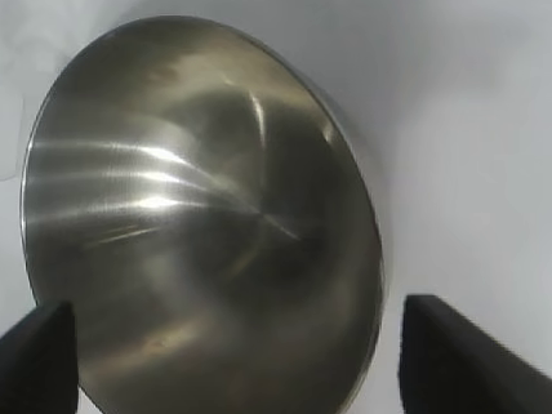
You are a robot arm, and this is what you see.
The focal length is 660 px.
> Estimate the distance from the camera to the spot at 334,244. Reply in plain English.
The camera is separated from the spot at 334,244 by 332 mm.
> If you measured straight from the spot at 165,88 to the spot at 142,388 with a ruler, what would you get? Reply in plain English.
Straight-line distance, the spot at 165,88 to the spot at 142,388: 153 mm.
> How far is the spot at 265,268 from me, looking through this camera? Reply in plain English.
Along the camera's viewing axis, the spot at 265,268 is 353 mm out.
